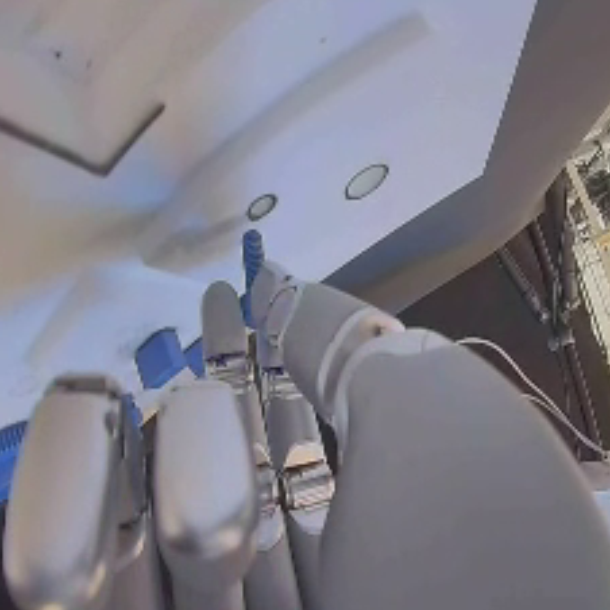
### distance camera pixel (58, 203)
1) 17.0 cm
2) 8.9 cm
2) 8.9 cm

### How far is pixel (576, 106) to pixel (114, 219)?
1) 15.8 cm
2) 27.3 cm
2) 27.3 cm

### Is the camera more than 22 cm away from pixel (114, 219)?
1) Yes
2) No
2) No

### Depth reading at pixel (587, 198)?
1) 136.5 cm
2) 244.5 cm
2) 244.5 cm

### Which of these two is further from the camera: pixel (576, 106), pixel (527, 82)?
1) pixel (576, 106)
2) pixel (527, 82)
1) pixel (576, 106)

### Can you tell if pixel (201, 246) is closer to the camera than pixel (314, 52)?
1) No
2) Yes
1) No

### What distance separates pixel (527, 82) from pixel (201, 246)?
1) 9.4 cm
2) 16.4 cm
2) 16.4 cm

